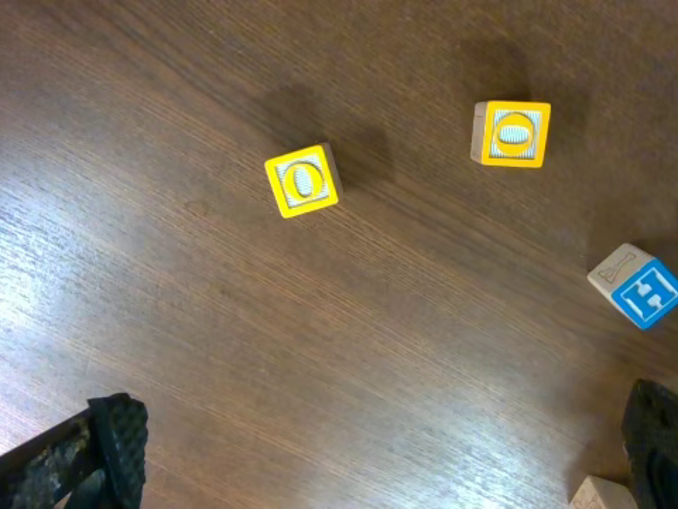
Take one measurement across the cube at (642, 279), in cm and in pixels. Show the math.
Physical span ≈ 3.1 cm
Edges: (616, 306), (660, 262)
Span in the image = √((660 − 616)² + (306 − 262)²) = 62 px
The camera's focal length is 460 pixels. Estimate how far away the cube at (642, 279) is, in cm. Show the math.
Depth = focal length × physical span / span in the image = 460 × 3.1 / 62 = 23.0 cm
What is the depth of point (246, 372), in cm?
29.7
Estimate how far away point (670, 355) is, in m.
0.283
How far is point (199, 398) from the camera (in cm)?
30.3
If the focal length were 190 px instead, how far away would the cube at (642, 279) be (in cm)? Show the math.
Depth = focal length × physical span / span in the image = 190 × 3.1 / 62 = 9.5 cm
